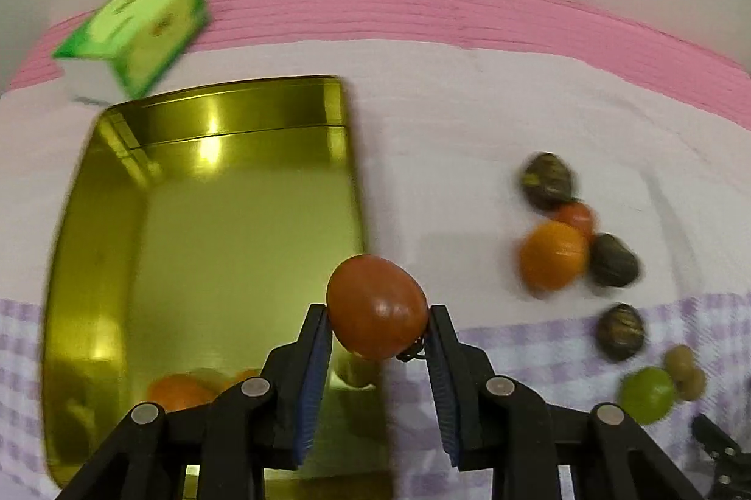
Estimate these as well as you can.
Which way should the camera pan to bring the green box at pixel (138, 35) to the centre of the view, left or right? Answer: left
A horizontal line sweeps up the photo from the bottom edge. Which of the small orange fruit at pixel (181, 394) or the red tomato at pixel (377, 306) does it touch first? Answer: the small orange fruit
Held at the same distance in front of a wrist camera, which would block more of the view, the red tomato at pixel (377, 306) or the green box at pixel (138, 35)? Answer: the green box
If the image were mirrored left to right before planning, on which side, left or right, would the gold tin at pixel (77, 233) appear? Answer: right
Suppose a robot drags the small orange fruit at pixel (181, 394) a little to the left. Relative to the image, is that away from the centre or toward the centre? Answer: away from the centre
